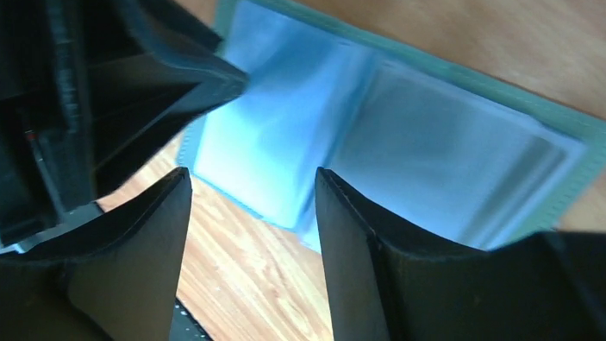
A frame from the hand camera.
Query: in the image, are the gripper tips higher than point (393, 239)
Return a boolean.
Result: true
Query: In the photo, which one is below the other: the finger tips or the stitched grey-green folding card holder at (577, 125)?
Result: the finger tips
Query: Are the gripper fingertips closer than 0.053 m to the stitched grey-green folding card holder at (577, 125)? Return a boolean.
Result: false
